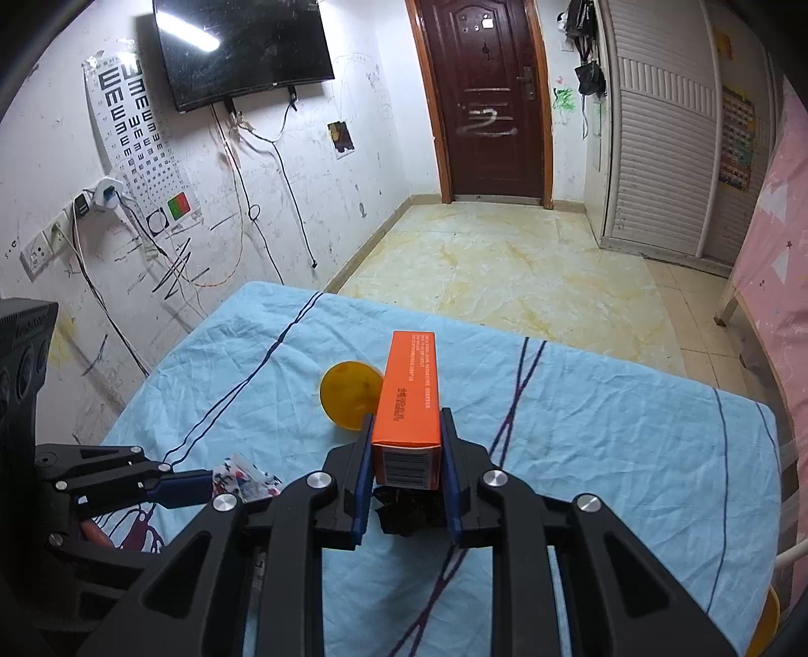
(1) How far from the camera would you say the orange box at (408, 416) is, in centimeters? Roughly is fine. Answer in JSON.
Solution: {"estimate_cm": 11}
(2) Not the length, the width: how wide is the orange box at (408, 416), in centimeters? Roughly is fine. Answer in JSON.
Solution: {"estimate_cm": 2}
